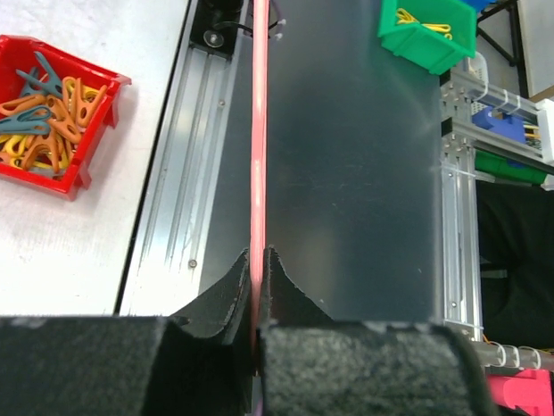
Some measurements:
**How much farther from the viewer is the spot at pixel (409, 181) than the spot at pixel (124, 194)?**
My estimate is 18.6 cm.

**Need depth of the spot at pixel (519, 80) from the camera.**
The camera is 221.8 cm from the spot at pixel (519, 80).

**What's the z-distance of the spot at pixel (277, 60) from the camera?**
That's 58.0 cm.

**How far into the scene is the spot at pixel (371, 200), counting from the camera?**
58.6 cm.

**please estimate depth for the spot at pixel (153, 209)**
Looks like 45.4 cm.

